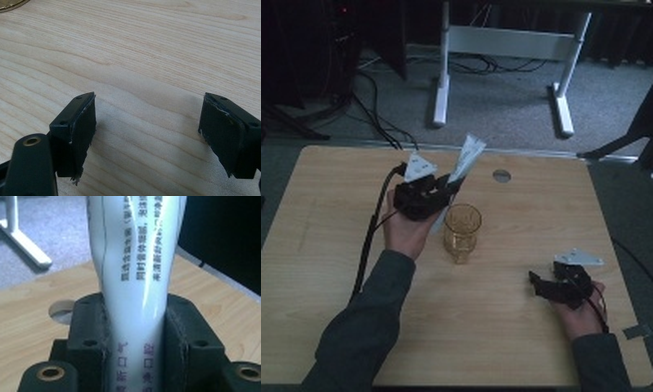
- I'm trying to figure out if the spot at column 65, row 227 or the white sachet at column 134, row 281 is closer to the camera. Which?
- the white sachet at column 134, row 281
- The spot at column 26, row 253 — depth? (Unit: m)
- around 1.64 m
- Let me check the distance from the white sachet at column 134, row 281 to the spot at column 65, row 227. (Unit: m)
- around 1.99 m
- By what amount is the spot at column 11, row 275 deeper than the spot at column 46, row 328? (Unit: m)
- around 1.13 m
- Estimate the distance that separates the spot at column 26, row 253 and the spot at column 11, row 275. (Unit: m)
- around 0.17 m
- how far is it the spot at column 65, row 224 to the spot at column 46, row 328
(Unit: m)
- around 1.73 m
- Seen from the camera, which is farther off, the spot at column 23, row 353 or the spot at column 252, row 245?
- the spot at column 252, row 245
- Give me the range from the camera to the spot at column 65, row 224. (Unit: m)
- around 2.03 m
